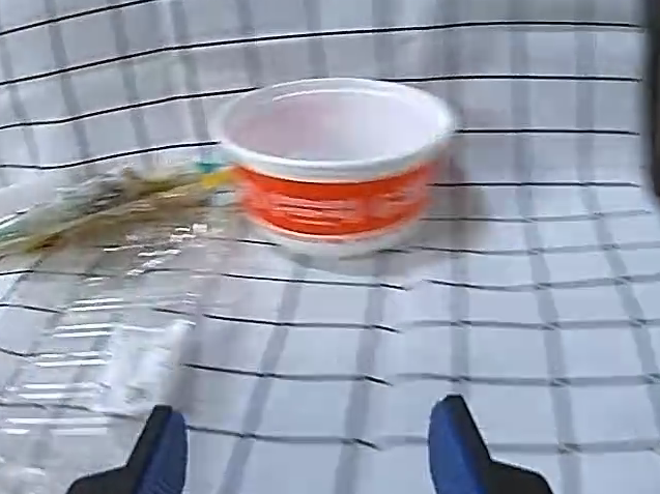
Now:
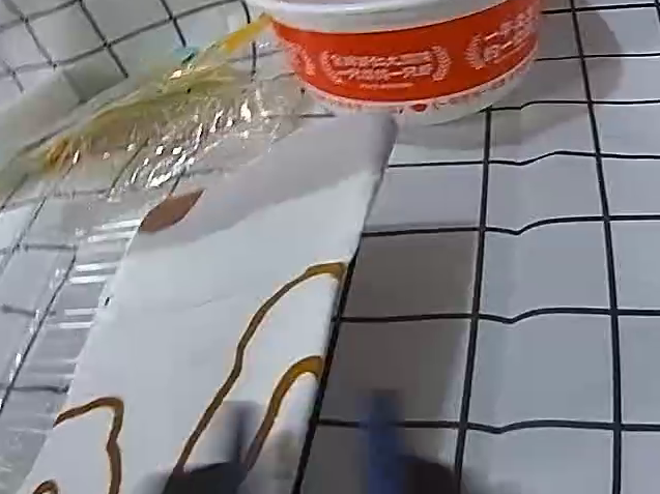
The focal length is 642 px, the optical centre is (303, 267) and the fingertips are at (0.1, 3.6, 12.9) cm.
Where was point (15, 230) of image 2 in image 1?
out of view
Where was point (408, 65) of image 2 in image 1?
[330, 209]
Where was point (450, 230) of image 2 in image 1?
[346, 326]
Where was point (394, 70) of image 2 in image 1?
[319, 211]
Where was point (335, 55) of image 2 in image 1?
[279, 195]
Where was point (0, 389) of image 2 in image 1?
out of view
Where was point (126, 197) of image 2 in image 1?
[105, 281]
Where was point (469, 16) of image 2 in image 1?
[380, 179]
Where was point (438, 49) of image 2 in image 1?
[354, 200]
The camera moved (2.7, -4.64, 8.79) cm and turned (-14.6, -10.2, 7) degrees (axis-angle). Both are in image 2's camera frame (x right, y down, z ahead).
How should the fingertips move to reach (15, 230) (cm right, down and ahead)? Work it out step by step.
In image 1: out of view, so can't triangulate
Depth: about 33.1 cm
Right of the camera: about -16.1 cm
Down from the camera: about -2.1 cm
Offset = (right, down, depth) - fingertips = (-16.1, -2.1, 33.1) - (0.1, 3.6, 12.9) = (-16.2, -5.7, 20.2) cm
Is that point where the fingertips would close? no
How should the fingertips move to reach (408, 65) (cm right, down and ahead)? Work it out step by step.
In image 1: (330, 209)
Lens distortion: too large to triangulate
Depth: about 23.3 cm
Right of the camera: about 4.0 cm
Down from the camera: about -7.7 cm
Offset = (right, down, depth) - fingertips = (4.0, -7.7, 23.3) - (0.1, 3.6, 12.9) = (3.9, -11.3, 10.4) cm
Is that point where the fingertips would close? no
